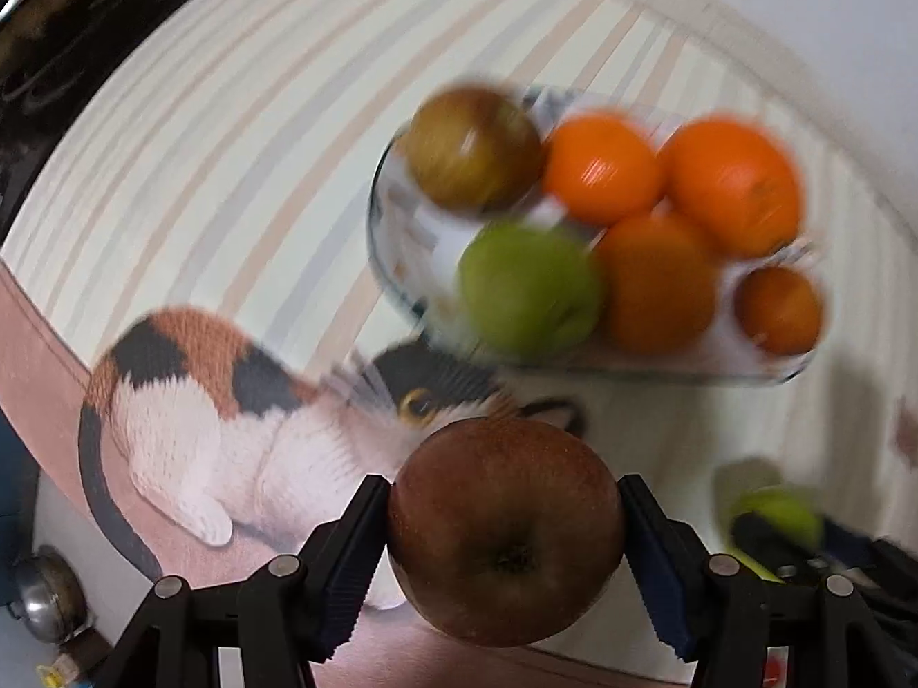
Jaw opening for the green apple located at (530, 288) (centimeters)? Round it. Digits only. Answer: 6
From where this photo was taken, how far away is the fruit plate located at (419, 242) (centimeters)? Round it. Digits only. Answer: 19
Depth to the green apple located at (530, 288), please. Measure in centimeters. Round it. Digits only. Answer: 15
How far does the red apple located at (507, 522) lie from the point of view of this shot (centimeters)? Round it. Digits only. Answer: 8
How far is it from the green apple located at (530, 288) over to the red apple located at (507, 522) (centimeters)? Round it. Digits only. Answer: 9
